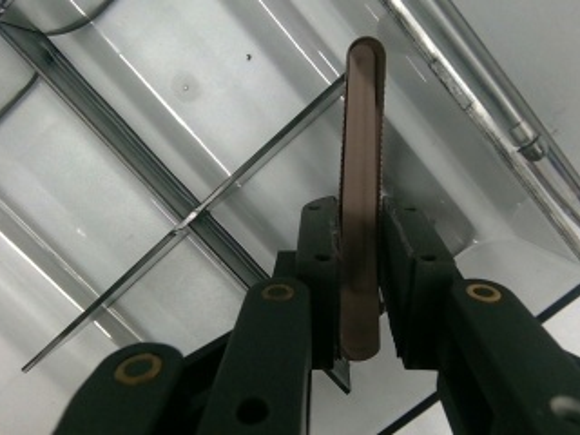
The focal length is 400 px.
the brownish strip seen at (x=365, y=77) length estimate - 7.0 cm
